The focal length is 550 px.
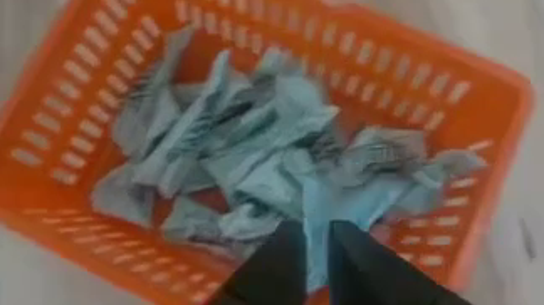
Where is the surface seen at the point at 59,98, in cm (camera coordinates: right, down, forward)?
(-7.6, -1.9, 19.2)

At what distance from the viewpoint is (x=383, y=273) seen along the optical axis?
0.08m

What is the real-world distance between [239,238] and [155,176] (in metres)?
0.04

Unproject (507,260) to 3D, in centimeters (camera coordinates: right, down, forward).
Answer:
(9.3, 4.3, 21.6)

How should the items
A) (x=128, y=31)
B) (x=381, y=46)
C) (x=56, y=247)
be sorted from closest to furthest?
(x=56, y=247) < (x=381, y=46) < (x=128, y=31)

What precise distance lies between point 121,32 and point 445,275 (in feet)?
0.48

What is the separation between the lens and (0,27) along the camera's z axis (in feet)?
0.80

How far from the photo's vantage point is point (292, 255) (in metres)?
0.09

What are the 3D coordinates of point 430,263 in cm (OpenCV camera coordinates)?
(5.0, 3.5, 17.4)

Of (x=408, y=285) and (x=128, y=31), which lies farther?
(x=128, y=31)

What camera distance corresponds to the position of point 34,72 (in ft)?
0.58

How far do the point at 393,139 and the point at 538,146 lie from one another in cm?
6.8

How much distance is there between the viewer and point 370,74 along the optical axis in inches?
8.04

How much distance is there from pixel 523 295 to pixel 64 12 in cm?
19.9

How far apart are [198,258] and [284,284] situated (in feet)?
0.45

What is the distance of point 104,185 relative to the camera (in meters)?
0.21

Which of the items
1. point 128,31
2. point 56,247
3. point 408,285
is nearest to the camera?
point 408,285

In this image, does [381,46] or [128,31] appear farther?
[128,31]

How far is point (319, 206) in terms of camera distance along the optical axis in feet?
0.60

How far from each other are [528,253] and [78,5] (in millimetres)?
193

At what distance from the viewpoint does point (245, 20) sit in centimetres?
21.0

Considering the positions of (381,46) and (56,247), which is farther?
(381,46)

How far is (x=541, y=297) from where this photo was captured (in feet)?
0.70
